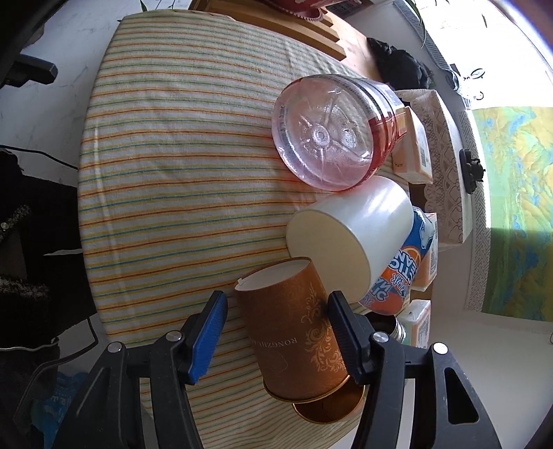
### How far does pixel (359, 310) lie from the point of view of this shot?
Roughly 22.9 centimeters

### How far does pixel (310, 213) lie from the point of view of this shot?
Roughly 12.9 centimeters

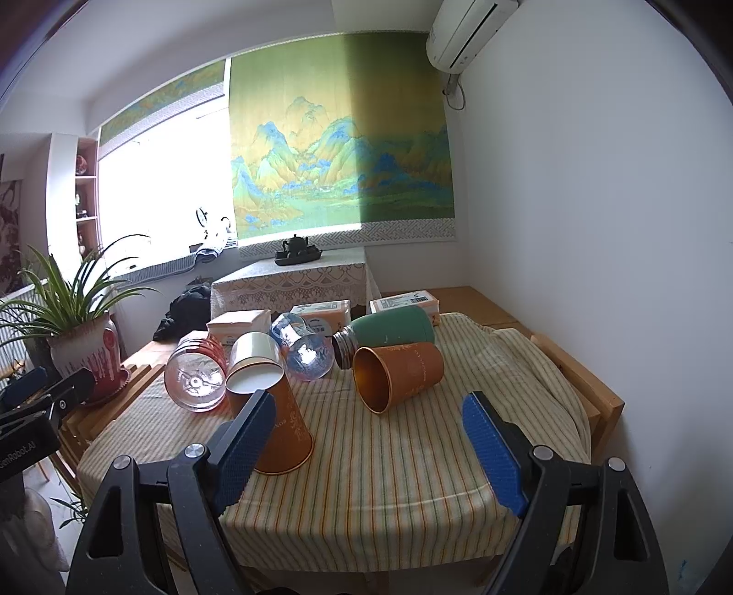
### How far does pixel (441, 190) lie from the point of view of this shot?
Roughly 167.2 centimeters

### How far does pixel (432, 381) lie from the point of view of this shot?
Roughly 30.2 centimeters

